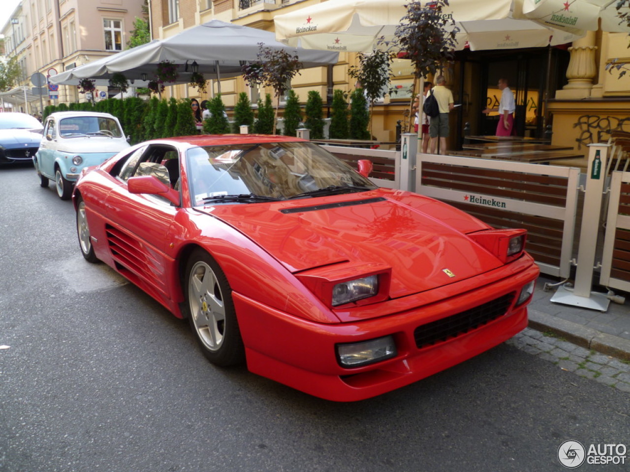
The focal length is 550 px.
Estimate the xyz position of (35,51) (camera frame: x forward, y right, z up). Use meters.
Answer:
(57.34, -29.04, 19.18)

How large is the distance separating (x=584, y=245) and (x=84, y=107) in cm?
2327

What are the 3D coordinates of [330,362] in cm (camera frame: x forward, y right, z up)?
(258, 7, -59)

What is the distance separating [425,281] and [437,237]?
52 cm

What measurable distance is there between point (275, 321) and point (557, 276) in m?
3.05

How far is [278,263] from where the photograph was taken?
2.85 metres

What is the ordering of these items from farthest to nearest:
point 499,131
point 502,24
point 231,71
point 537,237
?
point 231,71, point 499,131, point 502,24, point 537,237

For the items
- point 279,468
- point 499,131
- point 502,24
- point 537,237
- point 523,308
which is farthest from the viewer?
point 499,131

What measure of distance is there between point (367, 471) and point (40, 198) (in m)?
10.2

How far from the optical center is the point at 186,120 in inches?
537

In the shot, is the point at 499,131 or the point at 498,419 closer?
the point at 498,419

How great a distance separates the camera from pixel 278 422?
2.85 metres

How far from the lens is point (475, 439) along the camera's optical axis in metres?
2.66

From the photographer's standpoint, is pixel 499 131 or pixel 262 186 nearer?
pixel 262 186

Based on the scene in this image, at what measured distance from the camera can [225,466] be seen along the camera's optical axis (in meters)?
2.50

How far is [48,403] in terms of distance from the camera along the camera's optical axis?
121 inches

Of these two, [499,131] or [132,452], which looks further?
[499,131]

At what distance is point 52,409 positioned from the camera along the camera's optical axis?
3.02 meters

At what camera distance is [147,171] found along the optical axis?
4.70 meters

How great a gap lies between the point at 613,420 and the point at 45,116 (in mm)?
29558

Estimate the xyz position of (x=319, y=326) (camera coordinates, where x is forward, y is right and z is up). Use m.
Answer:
(2.57, 0.02, -0.42)

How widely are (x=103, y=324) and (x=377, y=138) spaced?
11.6 metres

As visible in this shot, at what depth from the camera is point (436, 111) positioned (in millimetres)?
10586
